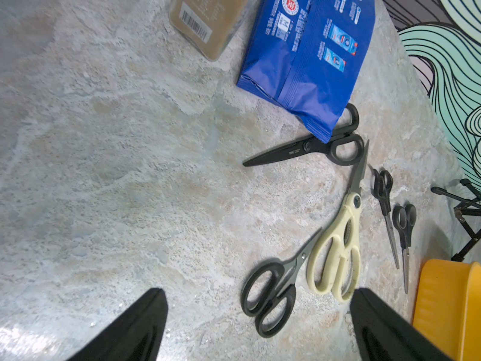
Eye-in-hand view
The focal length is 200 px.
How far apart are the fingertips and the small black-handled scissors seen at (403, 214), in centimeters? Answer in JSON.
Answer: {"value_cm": 33.0}
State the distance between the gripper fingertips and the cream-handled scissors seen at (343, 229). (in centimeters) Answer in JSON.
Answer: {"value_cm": 17.6}
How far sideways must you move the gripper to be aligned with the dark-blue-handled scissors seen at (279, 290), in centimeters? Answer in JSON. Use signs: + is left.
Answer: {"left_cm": -2.0}
